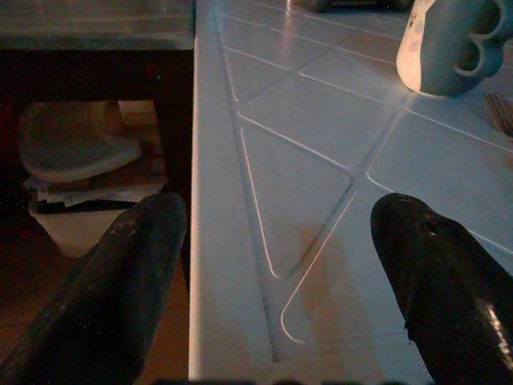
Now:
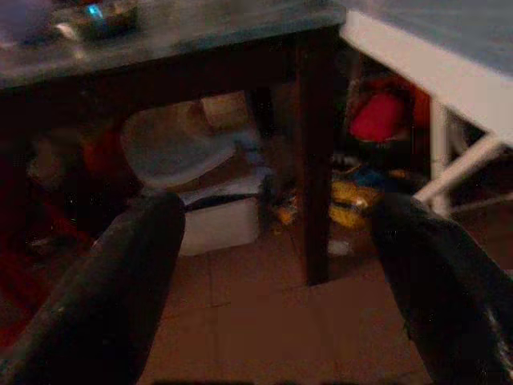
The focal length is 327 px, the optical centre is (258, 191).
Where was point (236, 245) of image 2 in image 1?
hidden
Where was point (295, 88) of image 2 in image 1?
[153, 111]
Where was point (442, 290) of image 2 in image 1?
on the gripper
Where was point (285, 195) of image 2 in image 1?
hidden
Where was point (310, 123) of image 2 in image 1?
[173, 152]
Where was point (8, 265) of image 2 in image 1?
out of view
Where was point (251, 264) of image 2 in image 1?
hidden
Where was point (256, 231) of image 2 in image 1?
hidden
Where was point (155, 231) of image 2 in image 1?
on the gripper
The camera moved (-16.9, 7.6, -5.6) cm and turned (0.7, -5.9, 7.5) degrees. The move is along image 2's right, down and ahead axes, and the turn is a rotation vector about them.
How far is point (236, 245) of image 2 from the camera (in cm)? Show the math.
Same point in image 1: hidden, so can't triangulate
Depth ≈ 100.4 cm
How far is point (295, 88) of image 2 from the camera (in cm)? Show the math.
Same point in image 1: (153, 111)
Lens distortion: small
Corrected for the turn = (153, 111) rotated by (-0.7, 5.9, -7.5) degrees = (180, 129)
Shift in x = 180 − 295 = -115 px
Pixels from centre = 180 − 258 = -78 px
Depth = (focal length × move right − pixels from centre × move ahead) ÷ shift = (327 × (-16.9) − (-78) × (-5.6)) ÷ (-115) = (-5526.3 − 436.8) ÷ (-115) = -5963.1 ÷ (-115) = 51.9 cm
